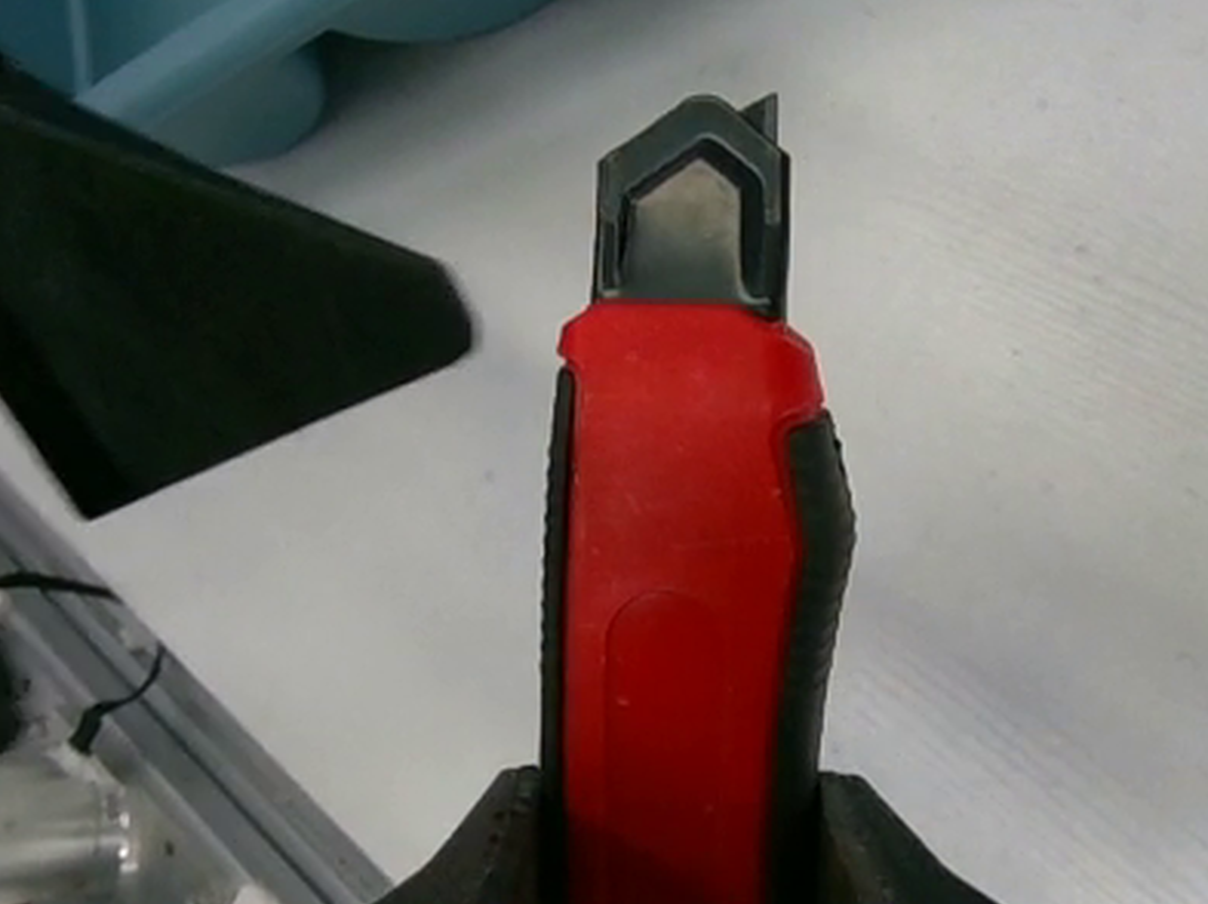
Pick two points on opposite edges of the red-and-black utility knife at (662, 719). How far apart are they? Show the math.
Physical size ≈ 3.0 cm
Edges: (545, 716), (819, 724)
Size in pixels = √((819 - 545)² + (724 - 716)²) = 274 px
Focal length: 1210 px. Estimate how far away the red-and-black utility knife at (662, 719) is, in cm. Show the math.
Depth = focal length · physical size / size in pixels = 1210 · 3.0 / 274 = 13.2 cm
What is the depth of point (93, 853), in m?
0.49
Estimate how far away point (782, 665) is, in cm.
12.8
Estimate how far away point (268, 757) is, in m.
0.47
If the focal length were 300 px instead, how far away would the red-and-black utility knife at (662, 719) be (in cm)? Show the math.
Depth = focal length · physical size / size in pixels = 300 · 3.0 / 274 = 3.3 cm
